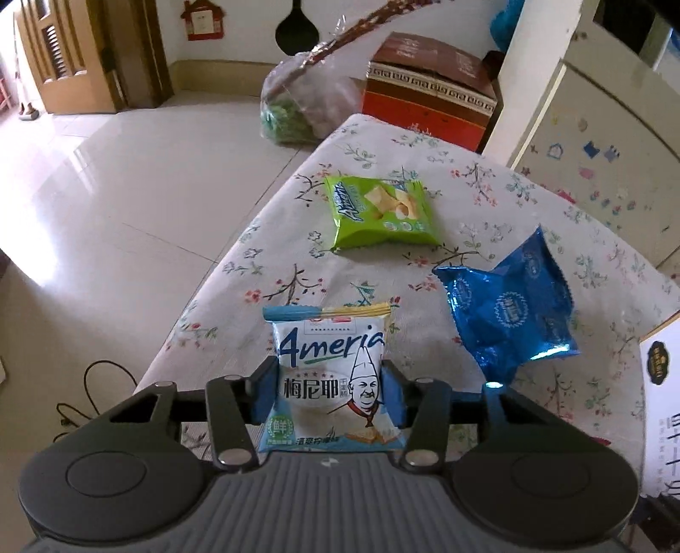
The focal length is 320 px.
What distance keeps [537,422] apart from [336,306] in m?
0.136

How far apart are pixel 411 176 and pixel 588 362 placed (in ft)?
0.703

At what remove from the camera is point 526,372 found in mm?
174

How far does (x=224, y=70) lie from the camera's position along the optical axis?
754 millimetres

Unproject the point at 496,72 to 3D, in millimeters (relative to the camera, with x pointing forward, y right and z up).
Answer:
(467, 339, 450)

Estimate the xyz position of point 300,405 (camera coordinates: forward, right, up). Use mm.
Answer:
(130, -13, -49)

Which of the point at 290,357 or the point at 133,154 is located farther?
the point at 133,154

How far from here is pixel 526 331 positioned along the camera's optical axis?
14.3 cm

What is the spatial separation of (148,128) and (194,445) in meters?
0.940

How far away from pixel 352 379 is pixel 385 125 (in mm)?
273

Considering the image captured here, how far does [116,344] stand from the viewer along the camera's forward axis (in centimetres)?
43.6

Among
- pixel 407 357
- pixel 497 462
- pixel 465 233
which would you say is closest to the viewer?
pixel 497 462

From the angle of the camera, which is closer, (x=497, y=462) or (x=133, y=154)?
(x=497, y=462)

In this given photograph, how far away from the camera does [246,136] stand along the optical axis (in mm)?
704

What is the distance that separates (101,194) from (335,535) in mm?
841

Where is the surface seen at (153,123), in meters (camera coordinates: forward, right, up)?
(0.743, -0.532, 0.504)

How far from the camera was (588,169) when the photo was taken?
0.738 ft

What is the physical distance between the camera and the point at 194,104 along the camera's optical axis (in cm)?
79.2

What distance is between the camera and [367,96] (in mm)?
430

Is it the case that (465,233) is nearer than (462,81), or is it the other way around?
(465,233)

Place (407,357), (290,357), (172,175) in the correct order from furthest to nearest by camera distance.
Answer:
1. (172,175)
2. (407,357)
3. (290,357)

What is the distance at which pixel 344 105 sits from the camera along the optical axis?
0.620 meters

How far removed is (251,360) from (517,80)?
1.532ft
